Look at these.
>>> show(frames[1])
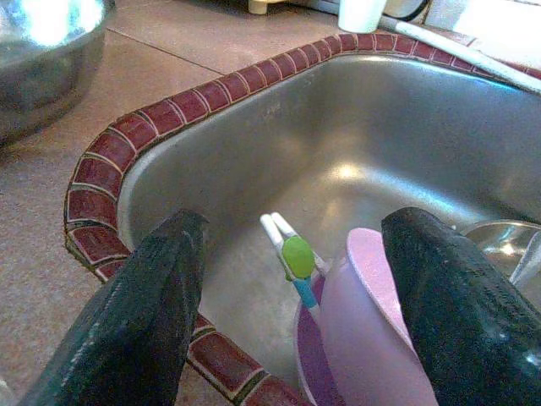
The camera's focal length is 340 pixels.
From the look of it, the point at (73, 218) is 0.118m from the camera.
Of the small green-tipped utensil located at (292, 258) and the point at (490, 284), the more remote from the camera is the small green-tipped utensil located at (292, 258).
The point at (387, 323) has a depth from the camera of 0.136m.
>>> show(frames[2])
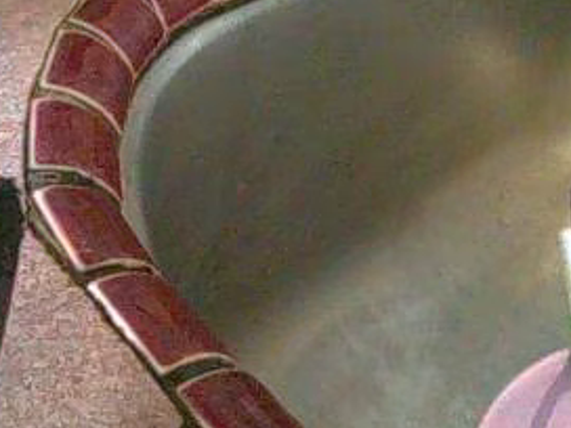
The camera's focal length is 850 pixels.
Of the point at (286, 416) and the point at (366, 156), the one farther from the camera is the point at (366, 156).
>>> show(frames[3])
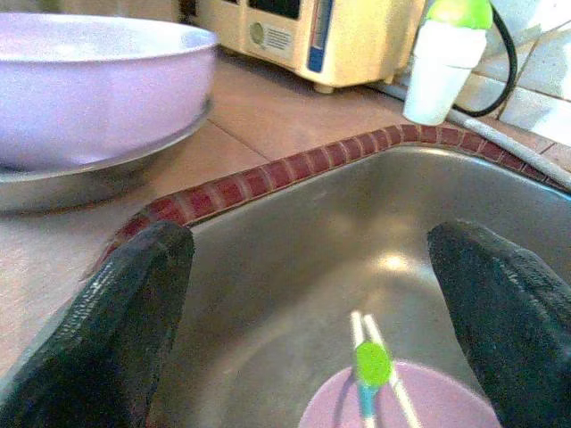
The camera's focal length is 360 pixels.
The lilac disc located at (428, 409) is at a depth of 0.222m.
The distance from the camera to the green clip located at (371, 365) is 0.234m.
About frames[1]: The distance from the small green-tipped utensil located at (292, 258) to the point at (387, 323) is 0.086m.
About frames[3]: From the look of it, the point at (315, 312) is 0.304m from the camera.
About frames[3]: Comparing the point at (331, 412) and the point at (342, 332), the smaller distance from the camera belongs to the point at (331, 412).
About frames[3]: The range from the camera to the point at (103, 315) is 0.059m.
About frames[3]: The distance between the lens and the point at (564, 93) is 0.328m.
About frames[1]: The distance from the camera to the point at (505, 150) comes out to 0.301m.
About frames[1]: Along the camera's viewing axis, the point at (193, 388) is 0.081m out.
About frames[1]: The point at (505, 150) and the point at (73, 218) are 0.336m apart.
